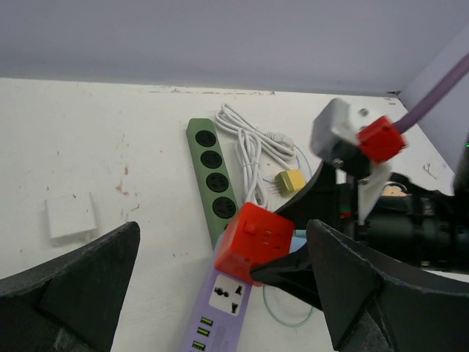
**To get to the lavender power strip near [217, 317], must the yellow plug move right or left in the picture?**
Left.

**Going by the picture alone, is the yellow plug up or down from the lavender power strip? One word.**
Up.

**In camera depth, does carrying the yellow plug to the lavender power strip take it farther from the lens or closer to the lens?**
Closer.

